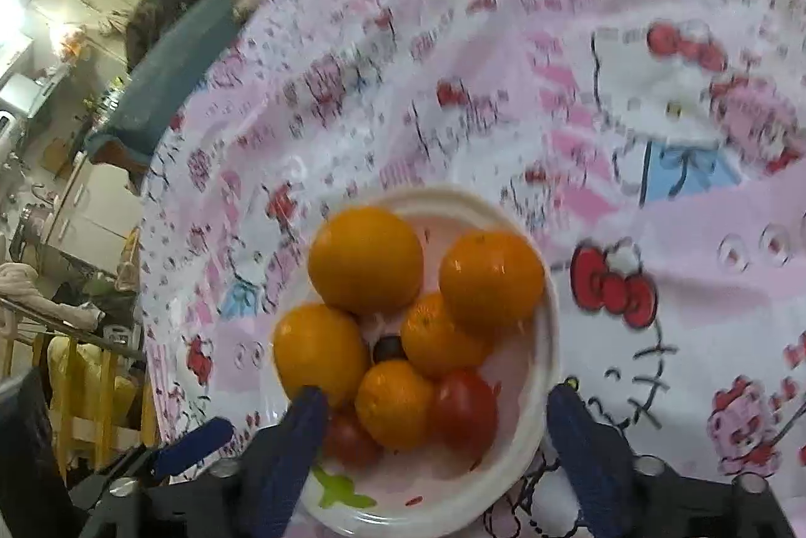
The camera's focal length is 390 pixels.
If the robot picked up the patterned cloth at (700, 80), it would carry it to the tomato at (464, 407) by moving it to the left in the frame.
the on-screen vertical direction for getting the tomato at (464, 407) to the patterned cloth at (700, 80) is up
